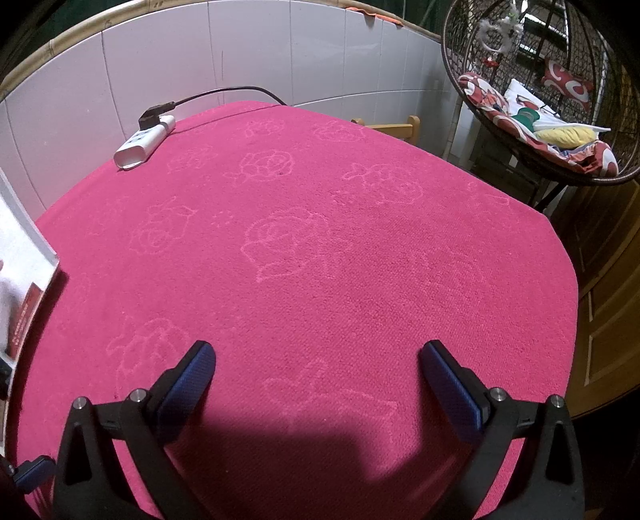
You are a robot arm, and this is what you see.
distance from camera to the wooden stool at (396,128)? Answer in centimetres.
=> 60.0
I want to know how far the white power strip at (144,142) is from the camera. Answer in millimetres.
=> 233
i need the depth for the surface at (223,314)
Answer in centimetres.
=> 12.7
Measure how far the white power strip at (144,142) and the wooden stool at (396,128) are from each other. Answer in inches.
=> 24.9
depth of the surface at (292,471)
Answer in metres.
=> 0.081
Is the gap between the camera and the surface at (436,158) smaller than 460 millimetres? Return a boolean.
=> true
